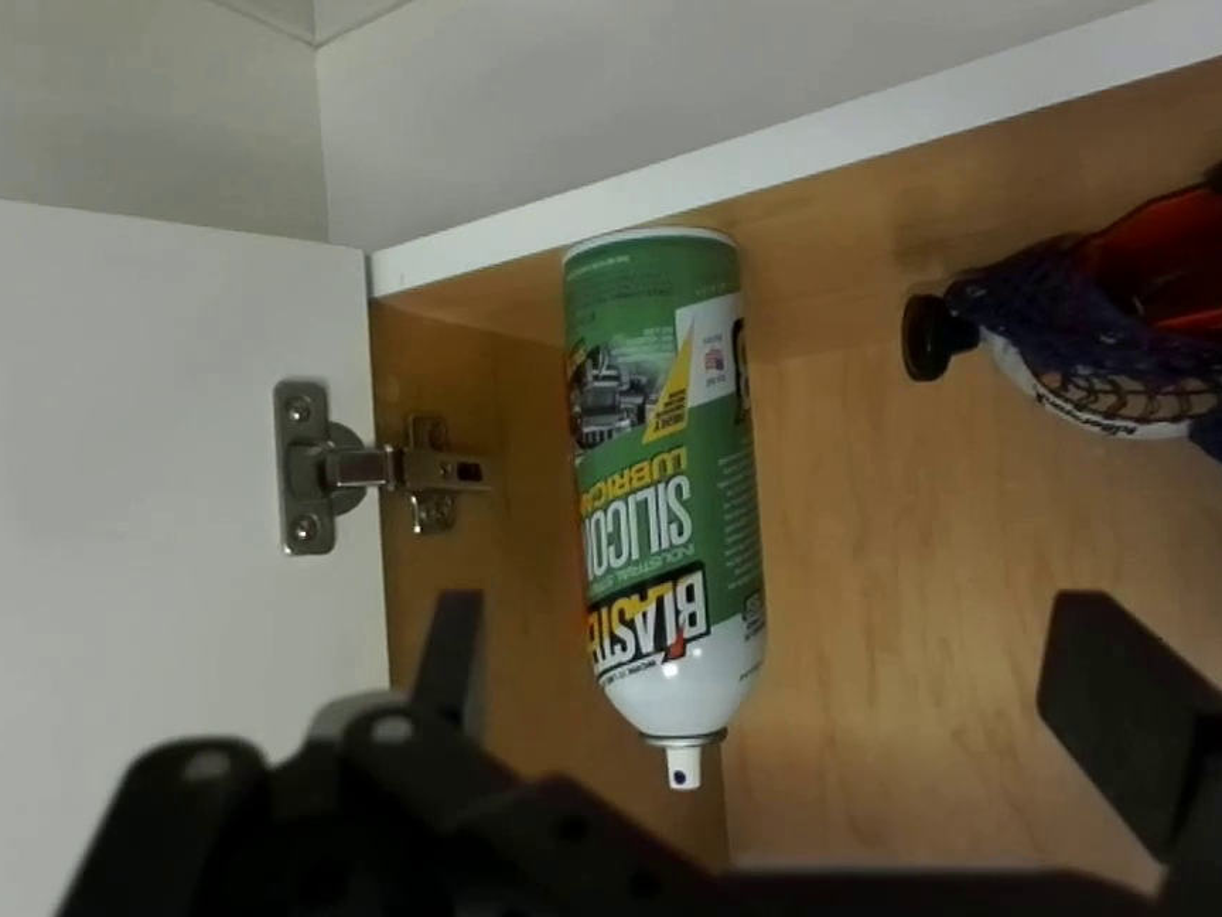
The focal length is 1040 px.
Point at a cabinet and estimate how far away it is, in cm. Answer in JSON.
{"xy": [886, 610], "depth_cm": 59.2}
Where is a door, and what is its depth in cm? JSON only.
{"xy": [9, 538], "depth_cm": 33.1}
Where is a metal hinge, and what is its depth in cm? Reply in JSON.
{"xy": [317, 469], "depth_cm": 40.0}
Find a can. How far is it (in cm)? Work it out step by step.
Position in the image: (666, 480)
Edges: (646, 229), (689, 790)
Span in pixels = sqrt((689 - 646)^2 + (790 - 229)^2) = 563 px
Actual span: about 19.5 cm
Depth = focal length * actual span / span in pixels = 1040 * 19.5 / 563 = 36.0 cm
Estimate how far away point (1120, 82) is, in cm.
26.4
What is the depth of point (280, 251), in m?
0.40
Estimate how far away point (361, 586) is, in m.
0.41
